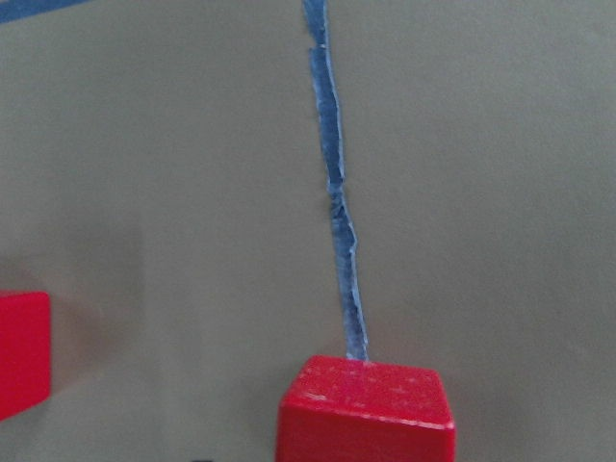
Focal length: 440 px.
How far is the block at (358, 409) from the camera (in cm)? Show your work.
True size: about 5.0 cm
Opposite edges: (279, 409), (449, 409)
Size in the image = 449 - 279 = 170 px
Distance from the camera = focal length * true size / size in the image = 440 * 5.0 / 170 = 12.9 cm
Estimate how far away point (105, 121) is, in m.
0.197
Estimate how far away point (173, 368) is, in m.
0.189
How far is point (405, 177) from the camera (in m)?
0.172
